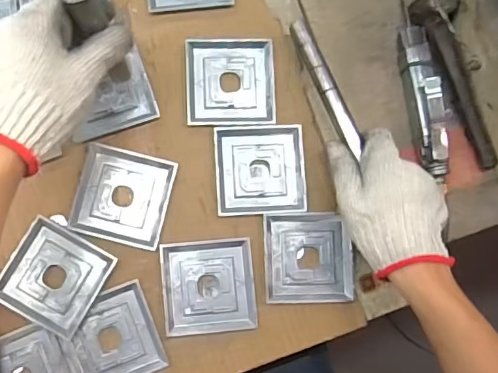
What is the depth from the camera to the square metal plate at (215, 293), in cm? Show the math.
Edge pixels: (203, 241), (212, 334)
Actual size across the line of sight ≈ 9.3 cm
Apparent size = sqrt((212 - 203)^2 + (334 - 241)^2) = 93 px
Focal length ≈ 490 px
Distance from the camera = focal length * actual size / apparent size = 490 * 9.3 / 93 = 49.0 cm
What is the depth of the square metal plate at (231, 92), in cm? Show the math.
Edge pixels: (186, 84), (275, 84)
Actual size across the line of sight ≈ 9.2 cm
Apparent size = 275 - 186 = 89 px
Distance from the camera = focal length * actual size / apparent size = 490 * 9.2 / 89 = 50.7 cm
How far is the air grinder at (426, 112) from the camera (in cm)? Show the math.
Edge pixels: (412, 26), (440, 180)
Actual size across the line of sight ≈ 16.2 cm
Apparent size = sqrt((440 - 412)^2 + (180 - 26)^2) = 157 px
Distance from the camera = focal length * actual size / apparent size = 490 * 16.2 / 157 = 50.6 cm
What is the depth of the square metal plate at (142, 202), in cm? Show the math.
Edge pixels: (78, 184), (167, 207)
Actual size across the line of sight ≈ 9.3 cm
Apparent size = sqrt((167 - 78)^2 + (207 - 184)^2) = 92 px
Distance from the camera = focal length * actual size / apparent size = 490 * 9.3 / 92 = 49.5 cm
